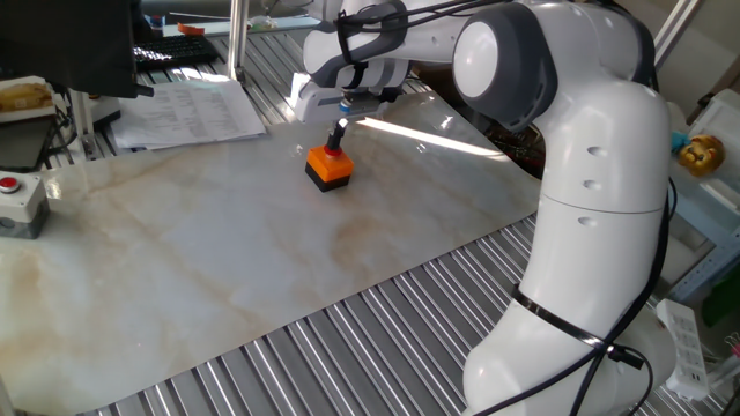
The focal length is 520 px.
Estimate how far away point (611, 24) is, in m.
0.51
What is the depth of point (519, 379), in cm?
48.7
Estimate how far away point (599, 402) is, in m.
0.51
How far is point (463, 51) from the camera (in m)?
0.49
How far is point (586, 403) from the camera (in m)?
0.50
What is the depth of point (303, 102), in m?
0.97
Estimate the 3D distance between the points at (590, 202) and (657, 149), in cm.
7.0
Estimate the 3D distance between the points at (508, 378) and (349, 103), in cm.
66.3
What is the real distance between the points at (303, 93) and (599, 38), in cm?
57.6
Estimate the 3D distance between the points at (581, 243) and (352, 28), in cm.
43.4
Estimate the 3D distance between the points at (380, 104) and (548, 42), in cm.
62.0
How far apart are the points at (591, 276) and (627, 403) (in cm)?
16.6
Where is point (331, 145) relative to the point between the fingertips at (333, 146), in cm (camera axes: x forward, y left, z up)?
-1.5, 0.4, 0.1
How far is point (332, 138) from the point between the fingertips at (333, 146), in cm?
2.9
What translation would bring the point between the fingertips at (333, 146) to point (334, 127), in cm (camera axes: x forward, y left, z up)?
-5.2, -0.6, 3.1
